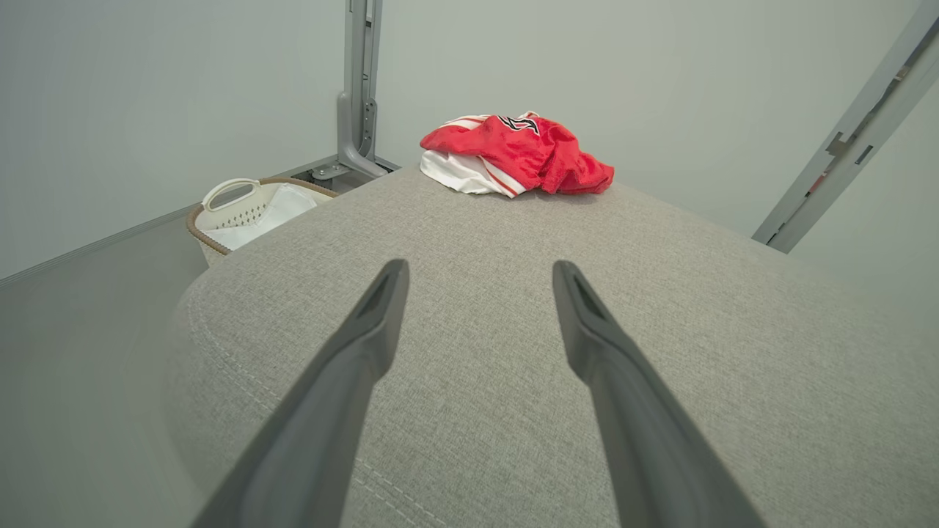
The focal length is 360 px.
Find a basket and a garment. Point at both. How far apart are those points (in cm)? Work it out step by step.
Basket: pixel (236, 213), depth ≈ 67.2 cm
Garment: pixel (503, 155), depth ≈ 38.1 cm
Offset in the image plane ≈ 48.2 cm
Depth offset = 67.2 − 38.1 = 29.1 cm
Straight-line distance = √(offset in the image plane² + depth offset²) = √(48.2² + 29.1²) = 56.3 cm
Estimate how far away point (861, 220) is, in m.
0.619
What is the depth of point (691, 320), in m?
0.283
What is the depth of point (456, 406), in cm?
20.6
